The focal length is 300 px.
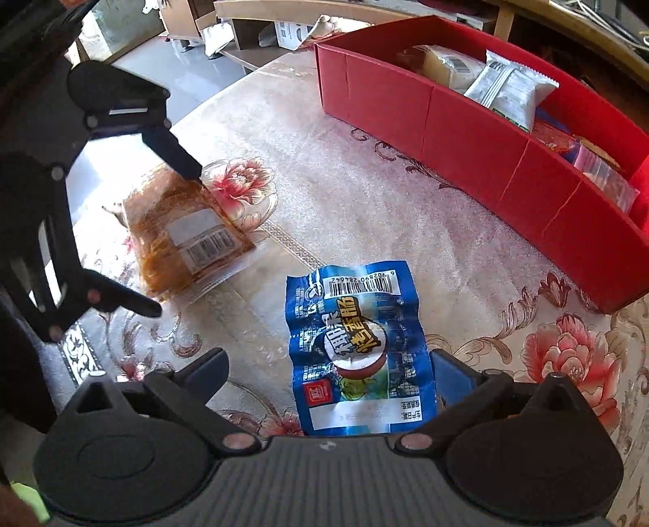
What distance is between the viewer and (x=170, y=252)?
164mm

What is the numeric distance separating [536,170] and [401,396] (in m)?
0.14

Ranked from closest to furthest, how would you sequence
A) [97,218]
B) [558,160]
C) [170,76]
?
[558,160] → [97,218] → [170,76]

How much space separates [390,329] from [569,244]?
0.12 meters

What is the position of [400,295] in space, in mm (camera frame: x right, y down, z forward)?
(37, 7, 152)

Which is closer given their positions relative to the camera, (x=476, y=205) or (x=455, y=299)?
(x=455, y=299)

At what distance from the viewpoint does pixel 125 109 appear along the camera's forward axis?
128 millimetres

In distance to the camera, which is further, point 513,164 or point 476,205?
point 476,205

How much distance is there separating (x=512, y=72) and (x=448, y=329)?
0.671 feet

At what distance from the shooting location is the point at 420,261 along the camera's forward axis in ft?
0.56

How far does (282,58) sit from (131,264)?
299 millimetres

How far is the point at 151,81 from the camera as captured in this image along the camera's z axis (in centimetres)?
14.3

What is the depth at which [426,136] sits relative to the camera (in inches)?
6.89

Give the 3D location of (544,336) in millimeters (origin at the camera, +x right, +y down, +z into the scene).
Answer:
(128, 32, 143)

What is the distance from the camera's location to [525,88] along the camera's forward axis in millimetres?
153

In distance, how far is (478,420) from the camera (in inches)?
2.50

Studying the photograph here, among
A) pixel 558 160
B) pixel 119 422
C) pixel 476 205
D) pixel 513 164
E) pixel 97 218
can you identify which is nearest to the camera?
pixel 119 422

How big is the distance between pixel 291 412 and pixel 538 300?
0.514ft

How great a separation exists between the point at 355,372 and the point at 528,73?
0.856 ft

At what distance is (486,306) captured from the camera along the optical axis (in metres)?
0.15

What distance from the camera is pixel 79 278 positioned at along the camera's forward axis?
103 mm

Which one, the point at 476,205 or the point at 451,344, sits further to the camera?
the point at 476,205

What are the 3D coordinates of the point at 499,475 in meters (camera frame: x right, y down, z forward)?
(0.032, 0.036, 0.040)
